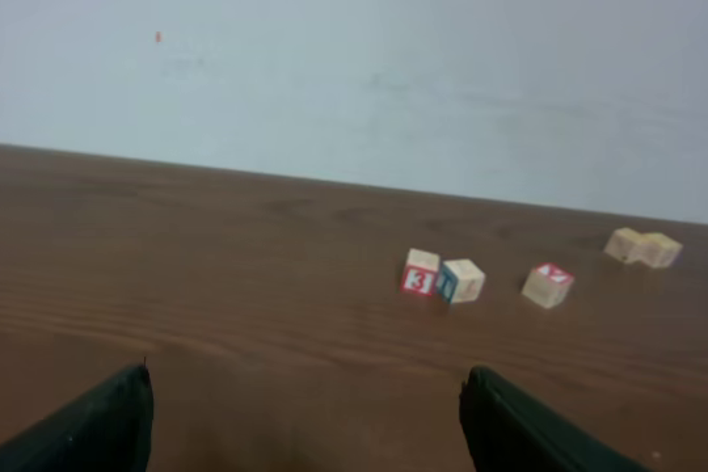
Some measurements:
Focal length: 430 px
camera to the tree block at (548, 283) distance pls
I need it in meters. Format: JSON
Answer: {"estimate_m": 0.404}
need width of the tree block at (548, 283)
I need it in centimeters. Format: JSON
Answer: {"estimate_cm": 3.7}
